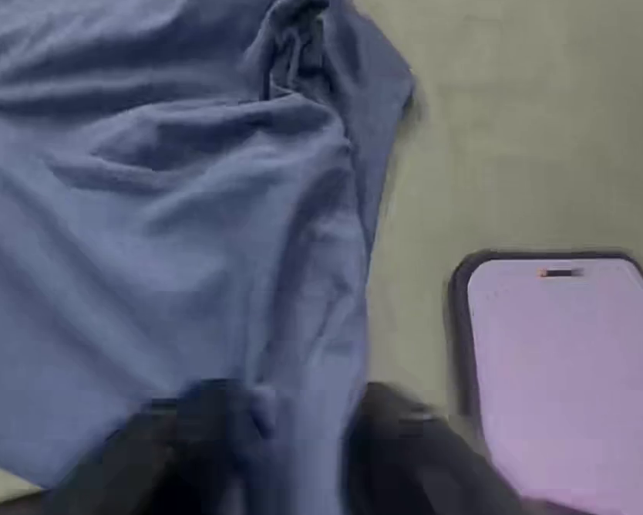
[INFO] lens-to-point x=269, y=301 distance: 127 mm
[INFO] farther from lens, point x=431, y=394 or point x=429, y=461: Point x=431, y=394
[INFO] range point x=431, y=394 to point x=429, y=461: 46 mm
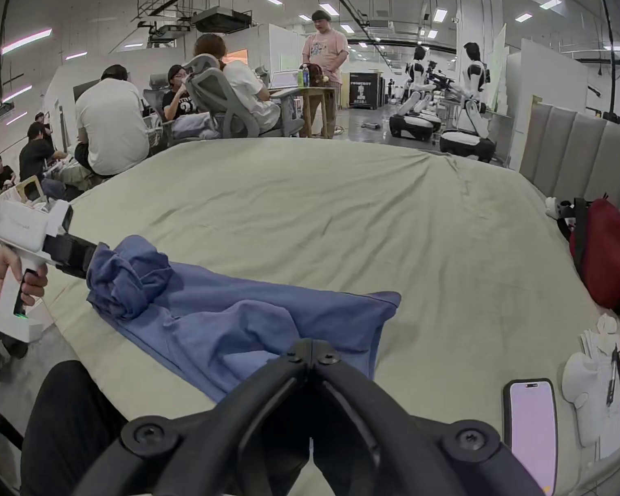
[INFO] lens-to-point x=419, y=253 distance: 359 mm
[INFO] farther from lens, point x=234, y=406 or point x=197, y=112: Point x=197, y=112
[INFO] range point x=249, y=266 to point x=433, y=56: 7203 mm
